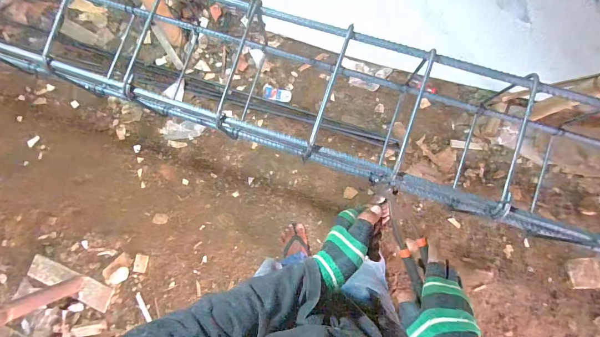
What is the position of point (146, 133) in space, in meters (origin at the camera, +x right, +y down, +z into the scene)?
(-0.697, -0.158, 1.410)

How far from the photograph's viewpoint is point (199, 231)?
136.0cm

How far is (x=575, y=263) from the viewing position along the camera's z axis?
1248 millimetres

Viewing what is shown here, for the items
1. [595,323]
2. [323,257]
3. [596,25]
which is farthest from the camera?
[596,25]

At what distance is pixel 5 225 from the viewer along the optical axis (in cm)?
136.2

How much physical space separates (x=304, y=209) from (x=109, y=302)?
90.7 centimetres

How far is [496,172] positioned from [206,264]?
130.4 cm

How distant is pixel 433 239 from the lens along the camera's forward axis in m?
1.384

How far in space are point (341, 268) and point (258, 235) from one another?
0.948m

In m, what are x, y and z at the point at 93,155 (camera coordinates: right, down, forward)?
(-1.009, -0.064, 1.515)

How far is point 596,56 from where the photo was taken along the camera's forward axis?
4.739 ft

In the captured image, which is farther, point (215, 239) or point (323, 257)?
point (215, 239)

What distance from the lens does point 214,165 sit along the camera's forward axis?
4.538ft

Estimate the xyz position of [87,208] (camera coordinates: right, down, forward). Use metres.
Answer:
(-0.967, 0.183, 1.413)

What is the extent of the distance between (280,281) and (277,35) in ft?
4.341

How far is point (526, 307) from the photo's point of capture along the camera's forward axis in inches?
49.78

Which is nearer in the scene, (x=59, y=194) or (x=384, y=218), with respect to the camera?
(x=384, y=218)

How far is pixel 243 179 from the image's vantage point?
136.6 centimetres

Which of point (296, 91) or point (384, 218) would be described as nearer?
point (384, 218)

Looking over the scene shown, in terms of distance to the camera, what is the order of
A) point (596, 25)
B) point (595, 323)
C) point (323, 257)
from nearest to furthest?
point (323, 257), point (595, 323), point (596, 25)

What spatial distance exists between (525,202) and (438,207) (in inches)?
15.61

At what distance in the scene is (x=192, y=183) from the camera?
4.525 ft

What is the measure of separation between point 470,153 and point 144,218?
146.4 cm
